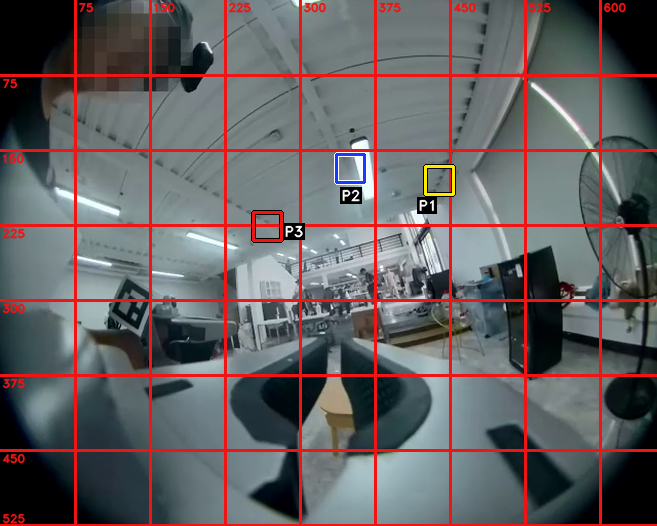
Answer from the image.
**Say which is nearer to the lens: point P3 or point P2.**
Point P2

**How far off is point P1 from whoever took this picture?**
2.68 meters

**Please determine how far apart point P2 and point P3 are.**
2.12 meters

